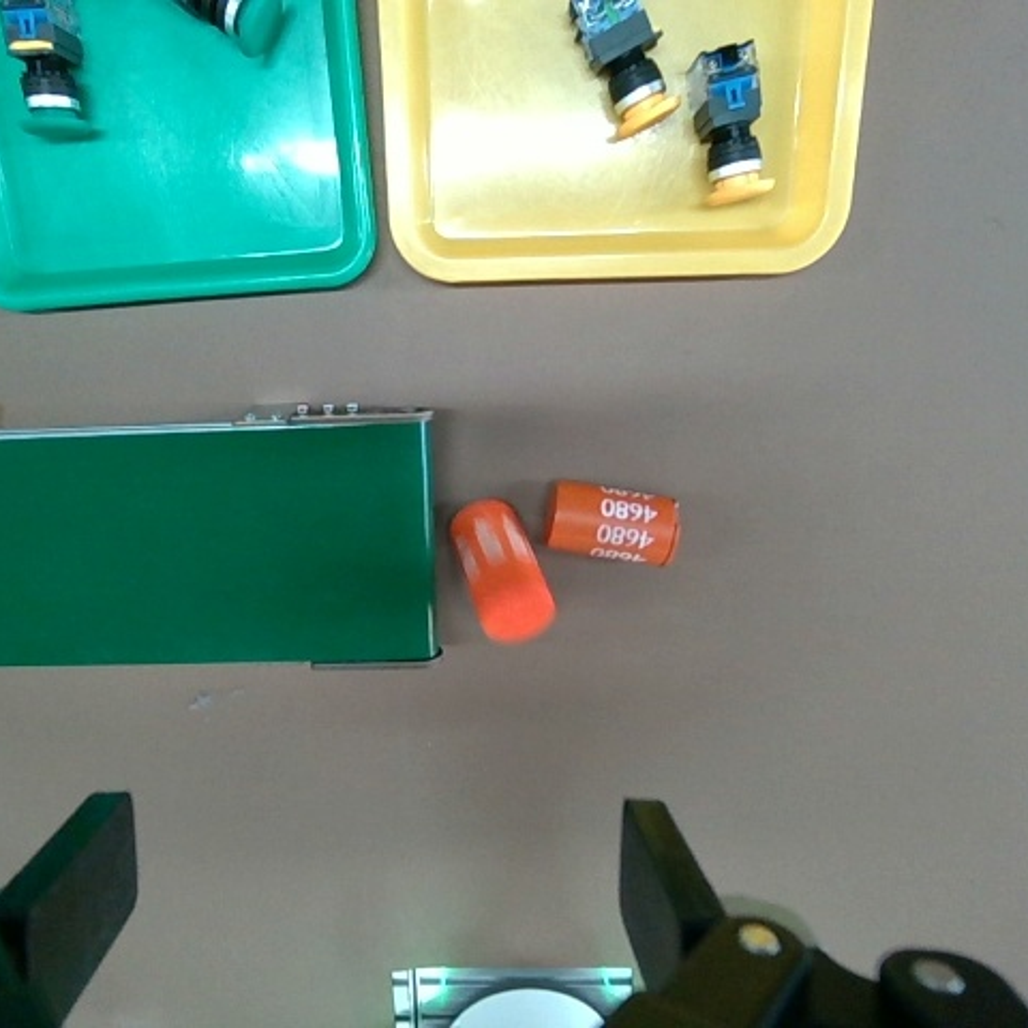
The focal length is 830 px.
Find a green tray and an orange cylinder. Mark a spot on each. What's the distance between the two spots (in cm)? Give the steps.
Green tray: at (223, 183), depth ≈ 50.3 cm
Orange cylinder: at (602, 523), depth ≈ 52.0 cm
Gap across the image ≈ 31.3 cm
Depth gap = 52.0 - 50.3 = 1.7 cm
Straight-line distance = √(gap across the image² + depth gap²) = √(31.3² + 1.7²) = 31.3 cm
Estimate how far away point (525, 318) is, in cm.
52.0
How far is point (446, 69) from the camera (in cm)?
47.9
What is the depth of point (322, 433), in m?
0.48
